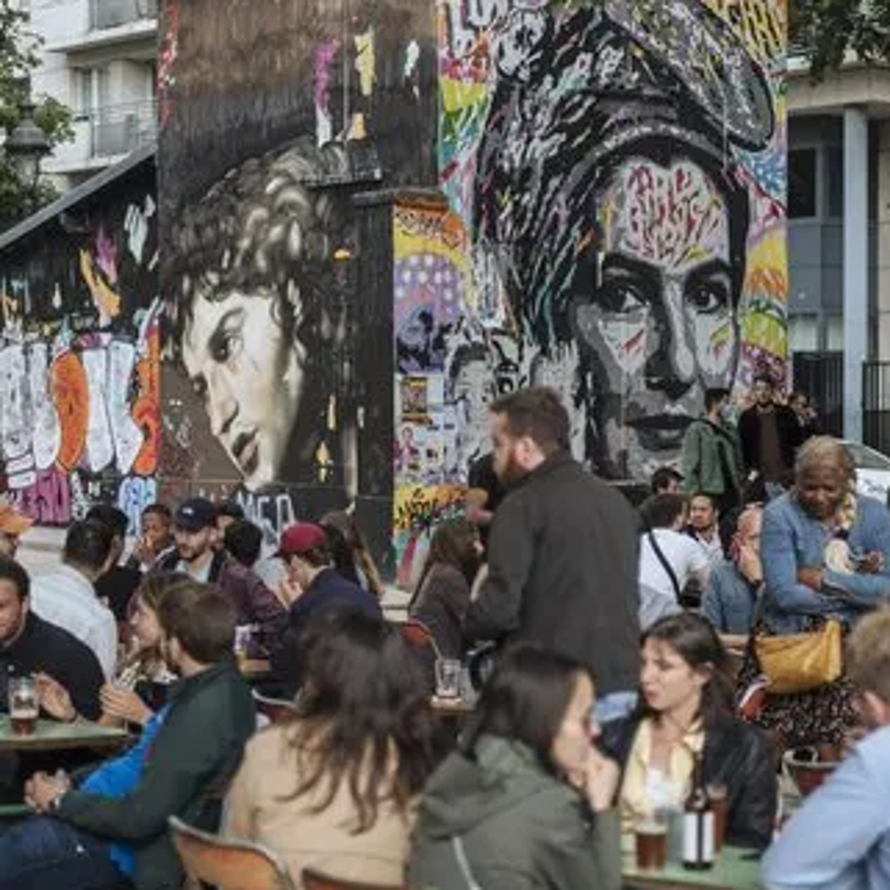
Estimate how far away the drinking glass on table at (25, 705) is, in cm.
926.6
